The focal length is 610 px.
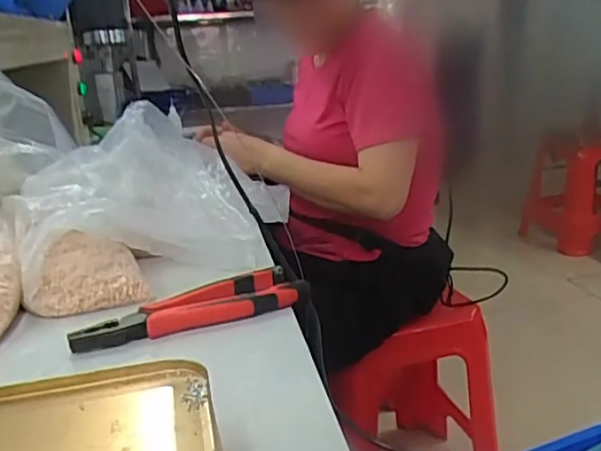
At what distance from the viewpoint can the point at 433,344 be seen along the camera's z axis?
43.52 inches

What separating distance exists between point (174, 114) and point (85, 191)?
36.82 inches

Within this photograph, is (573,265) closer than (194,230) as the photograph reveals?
No

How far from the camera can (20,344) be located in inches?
19.84

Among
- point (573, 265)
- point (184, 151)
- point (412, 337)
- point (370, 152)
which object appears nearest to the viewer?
point (184, 151)

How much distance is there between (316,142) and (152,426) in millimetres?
801

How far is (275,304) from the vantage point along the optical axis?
1.725ft

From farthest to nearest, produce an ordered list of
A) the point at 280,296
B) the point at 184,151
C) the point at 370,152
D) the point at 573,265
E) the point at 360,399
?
the point at 573,265 → the point at 360,399 → the point at 370,152 → the point at 184,151 → the point at 280,296

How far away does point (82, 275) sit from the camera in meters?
0.569

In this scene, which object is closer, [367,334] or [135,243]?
[135,243]

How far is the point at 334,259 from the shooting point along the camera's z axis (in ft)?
3.438

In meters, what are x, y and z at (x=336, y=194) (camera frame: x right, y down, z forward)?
(0.056, -0.048, 0.961)

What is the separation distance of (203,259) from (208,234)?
0.126 ft

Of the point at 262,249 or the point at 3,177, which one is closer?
the point at 262,249

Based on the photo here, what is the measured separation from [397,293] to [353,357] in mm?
156

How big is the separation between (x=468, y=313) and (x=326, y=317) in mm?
272

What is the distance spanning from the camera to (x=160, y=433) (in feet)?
0.884

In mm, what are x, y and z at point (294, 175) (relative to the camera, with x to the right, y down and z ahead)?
(-9, -79, 968)

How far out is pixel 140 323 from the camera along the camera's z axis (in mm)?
489

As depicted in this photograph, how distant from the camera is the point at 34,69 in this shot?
3.753 ft

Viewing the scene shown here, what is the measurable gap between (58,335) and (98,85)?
48.17 inches

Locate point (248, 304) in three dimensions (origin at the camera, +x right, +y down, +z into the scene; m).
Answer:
(-0.044, 0.067, 0.515)

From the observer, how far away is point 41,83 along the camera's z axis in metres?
1.175
